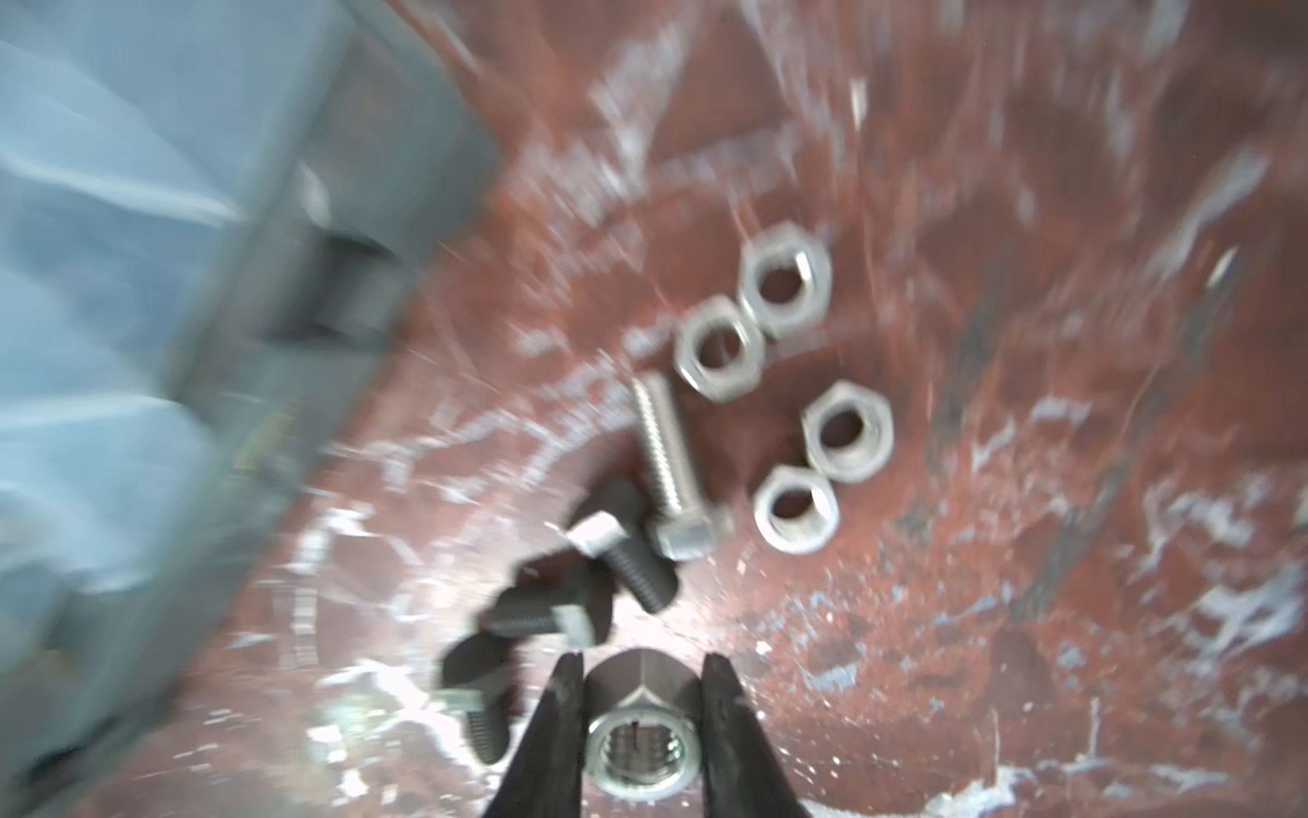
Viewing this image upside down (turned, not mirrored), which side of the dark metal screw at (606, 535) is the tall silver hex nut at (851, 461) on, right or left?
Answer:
Left.
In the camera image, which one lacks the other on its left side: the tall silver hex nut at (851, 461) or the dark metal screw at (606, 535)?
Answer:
The dark metal screw.
